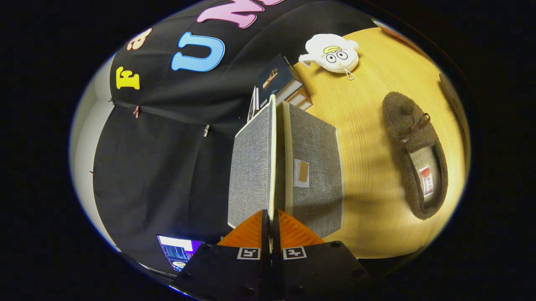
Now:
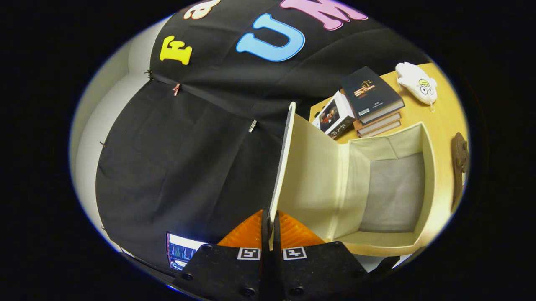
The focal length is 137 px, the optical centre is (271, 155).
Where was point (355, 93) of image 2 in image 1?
[263, 86]
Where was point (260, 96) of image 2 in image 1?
[204, 103]
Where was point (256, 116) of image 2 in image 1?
[208, 121]
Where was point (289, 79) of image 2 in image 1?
[222, 83]
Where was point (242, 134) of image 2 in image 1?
[199, 140]
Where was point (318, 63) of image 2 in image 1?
[242, 63]
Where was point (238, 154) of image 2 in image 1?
[198, 158]
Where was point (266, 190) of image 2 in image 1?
[230, 186]
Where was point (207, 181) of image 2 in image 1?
[177, 186]
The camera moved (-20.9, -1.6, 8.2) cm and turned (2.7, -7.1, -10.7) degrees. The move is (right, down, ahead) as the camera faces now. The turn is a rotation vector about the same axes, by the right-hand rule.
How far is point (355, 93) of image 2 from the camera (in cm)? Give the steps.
In image 1: (263, 86)
Lens distortion: too large to triangulate
Depth by eye ≈ 36.4 cm
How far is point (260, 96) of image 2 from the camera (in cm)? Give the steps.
In image 1: (204, 103)
Lens distortion: too large to triangulate
Depth by eye ≈ 78.9 cm
